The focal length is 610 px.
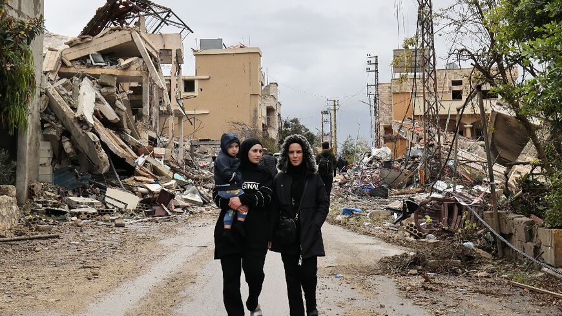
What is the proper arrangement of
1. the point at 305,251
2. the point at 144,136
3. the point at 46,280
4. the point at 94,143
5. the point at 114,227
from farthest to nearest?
the point at 144,136
the point at 94,143
the point at 114,227
the point at 46,280
the point at 305,251

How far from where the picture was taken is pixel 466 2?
10.5 m

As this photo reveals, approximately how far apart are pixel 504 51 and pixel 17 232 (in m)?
10.1

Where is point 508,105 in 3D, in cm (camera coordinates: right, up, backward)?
(377, 87, -1002)

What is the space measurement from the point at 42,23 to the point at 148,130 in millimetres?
16477

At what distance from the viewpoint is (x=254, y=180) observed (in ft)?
17.9

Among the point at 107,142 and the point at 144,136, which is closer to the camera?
the point at 107,142

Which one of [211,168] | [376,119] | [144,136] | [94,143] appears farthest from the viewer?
[376,119]

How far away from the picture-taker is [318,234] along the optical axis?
543 centimetres

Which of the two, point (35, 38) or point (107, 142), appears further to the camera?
point (107, 142)

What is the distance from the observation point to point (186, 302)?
6535 millimetres

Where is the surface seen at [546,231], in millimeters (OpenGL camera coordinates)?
(3468, -961, -7902)

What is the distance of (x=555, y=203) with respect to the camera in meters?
8.12

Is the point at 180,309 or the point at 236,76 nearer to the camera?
the point at 180,309

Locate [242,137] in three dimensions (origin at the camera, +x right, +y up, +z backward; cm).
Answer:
(-362, 188, -5697)

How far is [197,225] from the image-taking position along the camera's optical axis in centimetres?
1583

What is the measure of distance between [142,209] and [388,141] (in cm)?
3268

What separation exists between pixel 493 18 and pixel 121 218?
35.2ft

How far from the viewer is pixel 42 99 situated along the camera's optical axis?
17.3 m

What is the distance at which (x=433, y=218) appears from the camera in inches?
468

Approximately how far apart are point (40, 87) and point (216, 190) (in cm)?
1329

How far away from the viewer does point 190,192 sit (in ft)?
71.6

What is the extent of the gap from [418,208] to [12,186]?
30.2 ft
